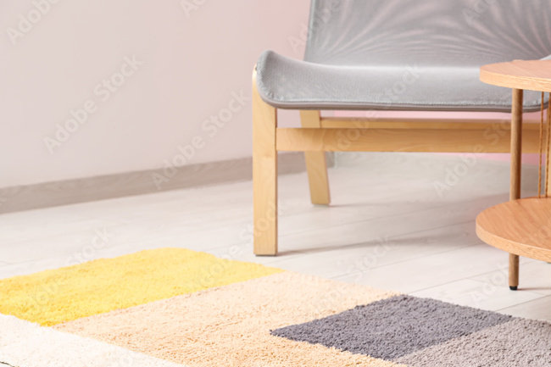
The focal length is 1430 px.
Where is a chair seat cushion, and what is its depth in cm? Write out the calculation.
Pixel: (381, 86)
Edge pixels: (256, 81), (538, 97)
Span in the image = sqrt((538 - 256)^2 + (97 - 81)^2) = 282 px
Actual span ≈ 55.8 cm
Depth = focal length * actual span / span in the image = 1430 * 55.8 / 282 = 283.0 cm
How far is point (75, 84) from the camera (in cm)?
360.2
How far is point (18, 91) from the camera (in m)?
3.47
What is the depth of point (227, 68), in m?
3.98
